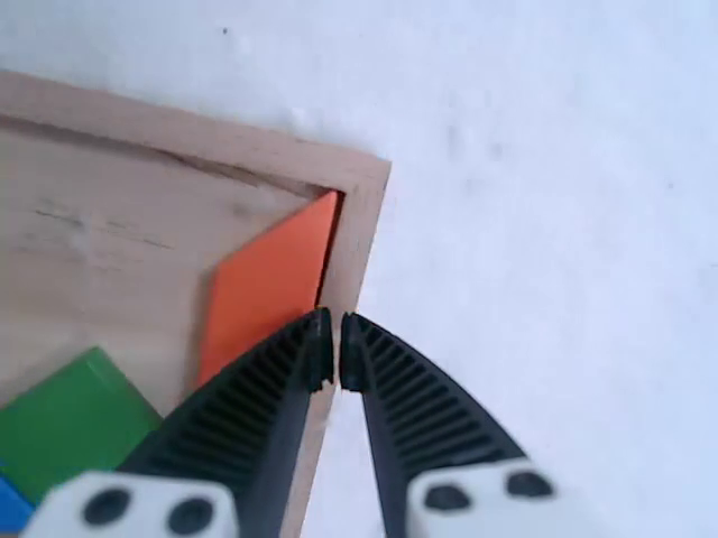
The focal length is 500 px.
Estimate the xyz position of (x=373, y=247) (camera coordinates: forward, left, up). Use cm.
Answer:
(13.0, 0.0, 0.6)

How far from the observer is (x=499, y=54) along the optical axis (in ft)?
0.410

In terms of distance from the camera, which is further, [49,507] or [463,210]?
[463,210]

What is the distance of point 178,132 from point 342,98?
0.127 ft

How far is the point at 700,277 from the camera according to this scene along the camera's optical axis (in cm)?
14.2

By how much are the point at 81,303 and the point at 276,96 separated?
0.223 feet

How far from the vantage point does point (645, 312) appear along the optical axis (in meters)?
0.142

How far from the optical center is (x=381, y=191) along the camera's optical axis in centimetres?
11.8

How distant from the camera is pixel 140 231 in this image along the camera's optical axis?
12.1 cm

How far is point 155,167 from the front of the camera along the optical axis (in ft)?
0.388

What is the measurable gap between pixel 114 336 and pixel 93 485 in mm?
58

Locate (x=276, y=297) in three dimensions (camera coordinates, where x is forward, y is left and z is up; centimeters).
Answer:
(11.9, 2.2, -0.7)

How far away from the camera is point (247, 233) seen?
123 mm

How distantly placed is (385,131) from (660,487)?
13.4 cm

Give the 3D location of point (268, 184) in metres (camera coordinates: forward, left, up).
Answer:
(0.121, 0.025, 0.020)

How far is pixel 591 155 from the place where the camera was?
0.433ft

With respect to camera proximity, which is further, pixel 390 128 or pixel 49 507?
pixel 390 128

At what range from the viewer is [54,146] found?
0.115m

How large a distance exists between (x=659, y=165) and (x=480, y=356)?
69 mm
